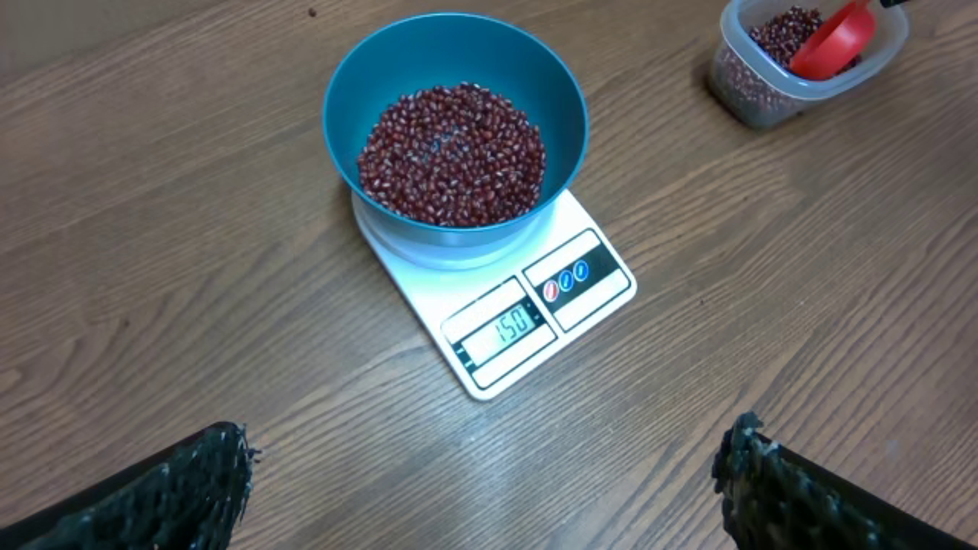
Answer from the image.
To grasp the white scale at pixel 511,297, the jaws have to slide right.
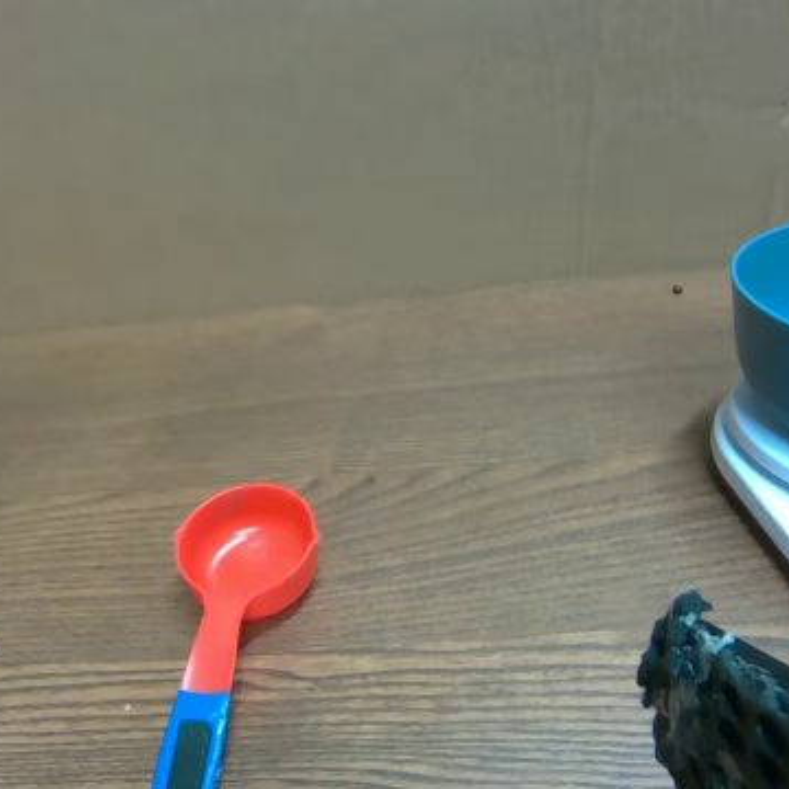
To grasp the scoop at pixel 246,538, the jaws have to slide left.
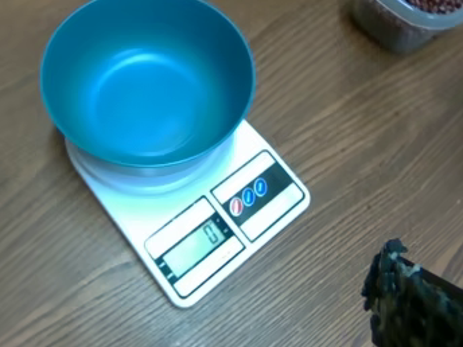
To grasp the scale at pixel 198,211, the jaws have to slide right.
